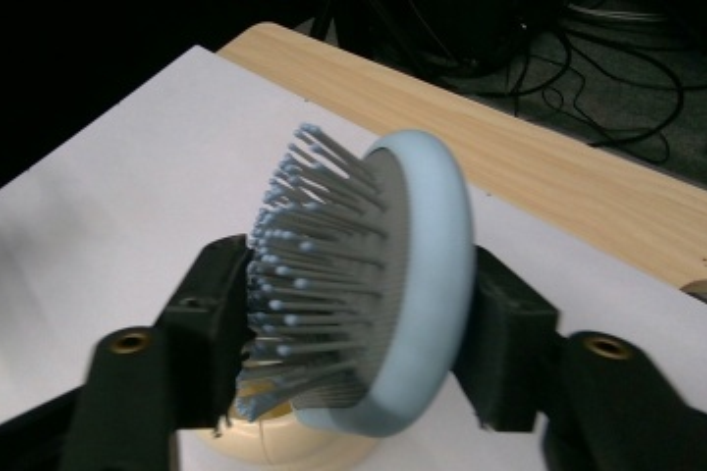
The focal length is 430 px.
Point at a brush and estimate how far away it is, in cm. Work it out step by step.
Position in the image: (360, 269)
Opposite edges: (247, 272), (471, 289)
Span in pixels = sqrt((471 - 247)^2 + (289 - 272)^2) = 225 px
Actual span: about 4.4 cm
Depth = focal length * actual span / span in pixels = 430 * 4.4 / 225 = 8.4 cm
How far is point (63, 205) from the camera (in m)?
0.425
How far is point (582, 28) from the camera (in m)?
1.365
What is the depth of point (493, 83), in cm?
133.1
